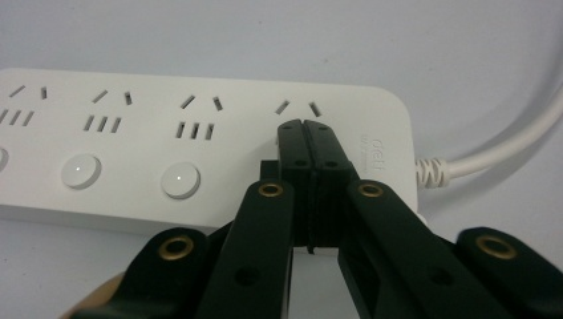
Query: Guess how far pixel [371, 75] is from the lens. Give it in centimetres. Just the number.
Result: 16.8
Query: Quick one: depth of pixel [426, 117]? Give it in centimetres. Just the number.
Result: 15.3
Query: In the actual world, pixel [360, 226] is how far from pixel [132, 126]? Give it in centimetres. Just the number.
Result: 10.6
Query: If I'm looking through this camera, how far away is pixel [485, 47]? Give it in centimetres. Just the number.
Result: 17.1
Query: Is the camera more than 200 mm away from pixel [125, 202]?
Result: No.
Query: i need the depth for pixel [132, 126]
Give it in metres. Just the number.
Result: 0.125
